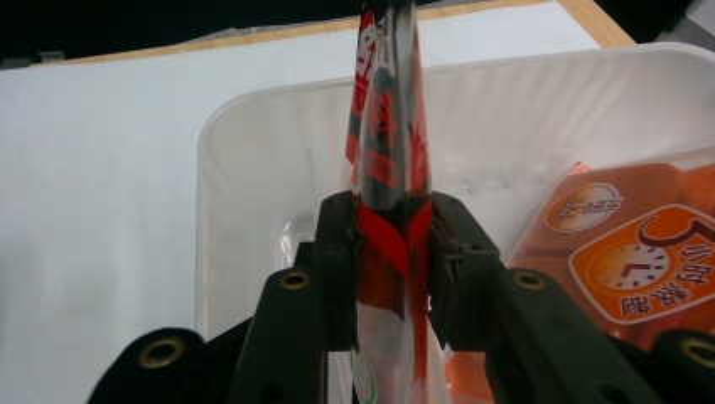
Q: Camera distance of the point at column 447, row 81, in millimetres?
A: 160 mm, roughly.
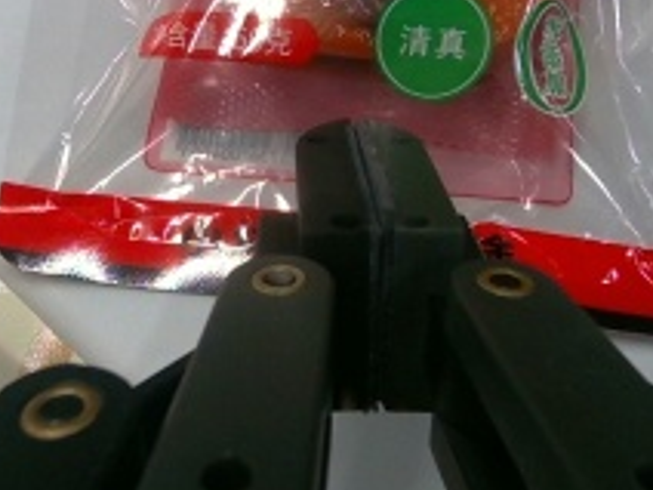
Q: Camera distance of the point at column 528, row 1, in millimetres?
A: 117 mm, roughly.
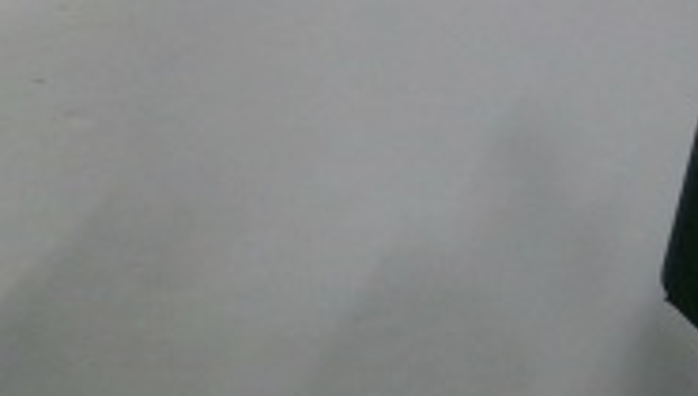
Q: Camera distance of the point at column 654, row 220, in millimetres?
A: 131 mm, roughly.
